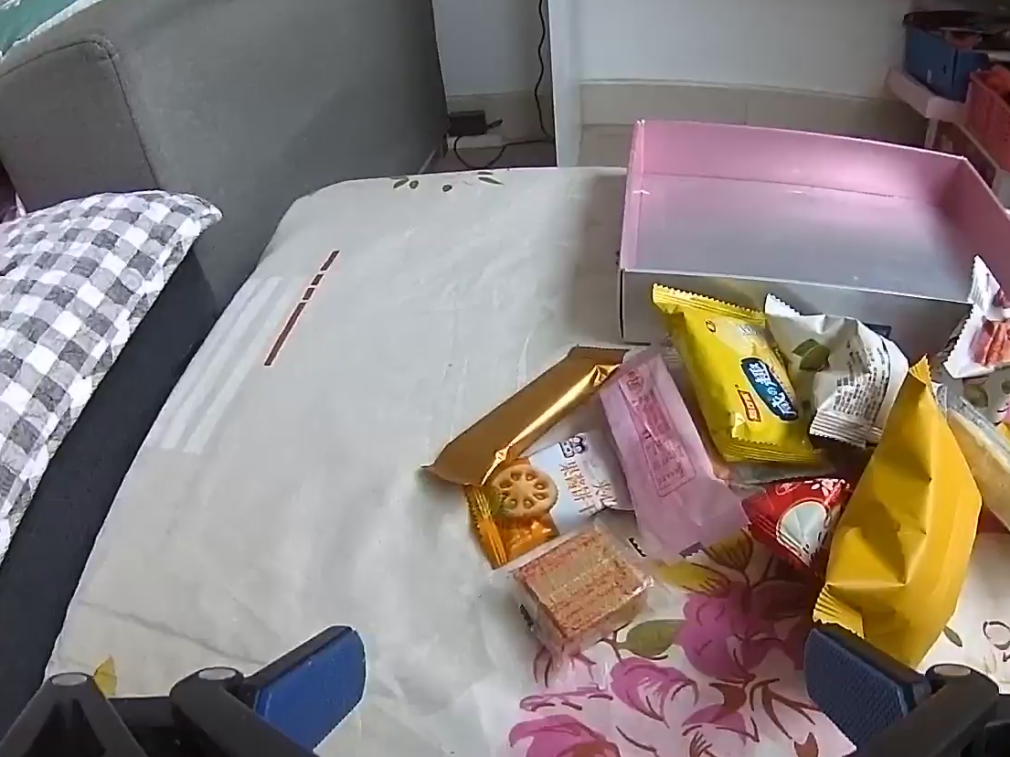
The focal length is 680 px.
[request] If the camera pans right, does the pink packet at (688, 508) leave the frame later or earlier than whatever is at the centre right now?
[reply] Later
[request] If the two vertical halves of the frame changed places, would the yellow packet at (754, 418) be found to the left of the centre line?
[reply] Yes
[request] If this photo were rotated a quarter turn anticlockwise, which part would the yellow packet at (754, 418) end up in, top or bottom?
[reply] Top
